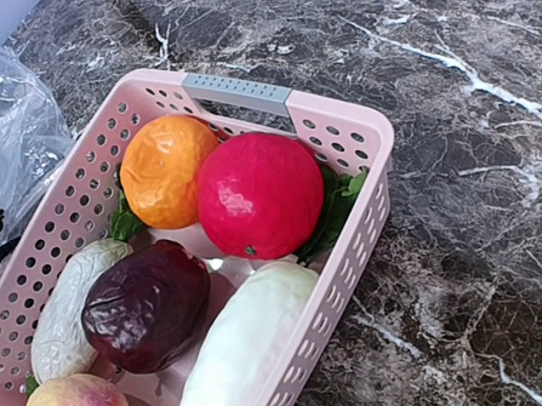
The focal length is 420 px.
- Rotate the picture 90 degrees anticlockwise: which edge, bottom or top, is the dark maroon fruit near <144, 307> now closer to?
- Bottom.
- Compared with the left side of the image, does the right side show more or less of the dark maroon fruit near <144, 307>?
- Less.
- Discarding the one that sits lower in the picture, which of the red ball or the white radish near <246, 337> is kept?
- The red ball.
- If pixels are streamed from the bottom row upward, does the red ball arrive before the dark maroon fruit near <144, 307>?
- No.
